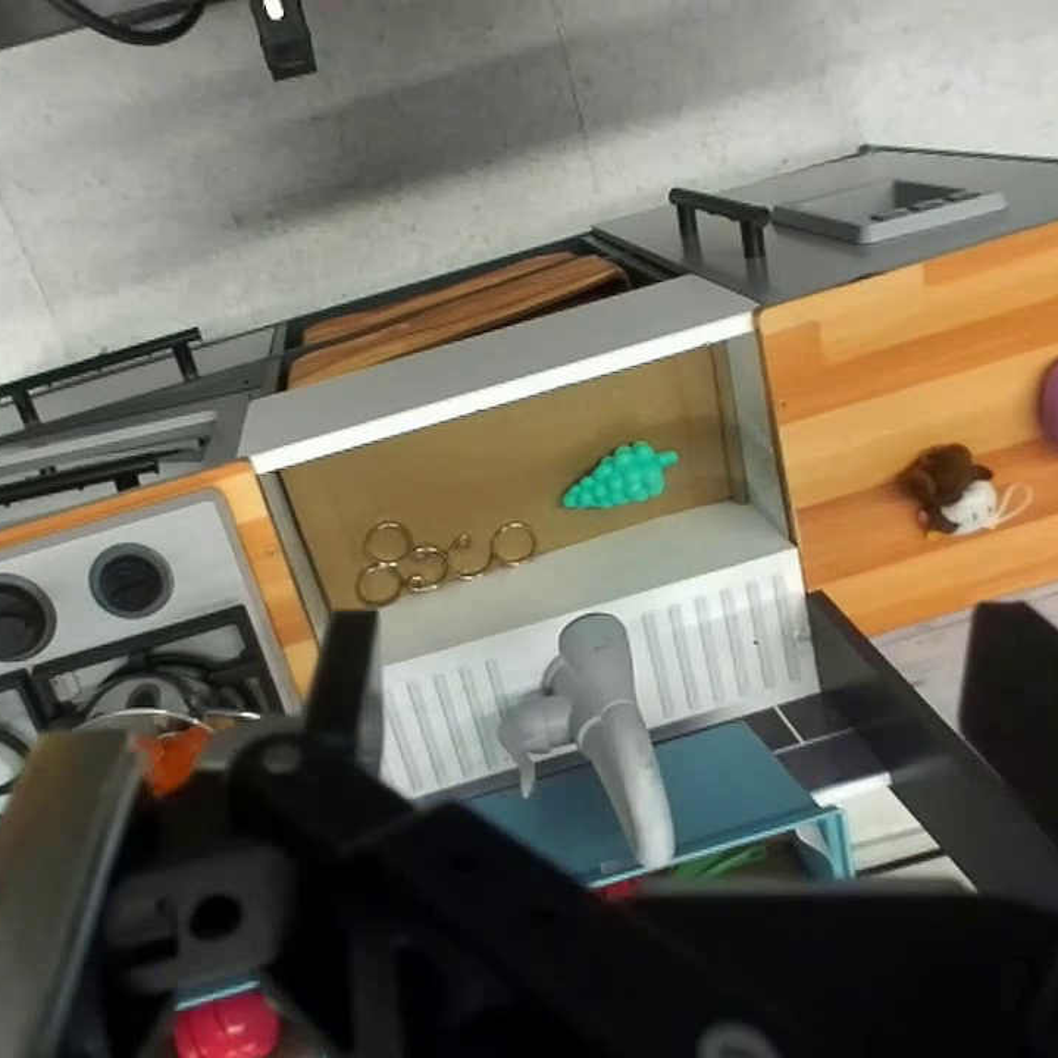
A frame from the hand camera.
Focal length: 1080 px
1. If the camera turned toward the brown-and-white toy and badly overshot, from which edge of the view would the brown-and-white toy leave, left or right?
left
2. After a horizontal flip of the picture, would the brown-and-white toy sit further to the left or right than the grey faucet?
left
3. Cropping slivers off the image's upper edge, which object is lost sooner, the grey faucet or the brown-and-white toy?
the brown-and-white toy
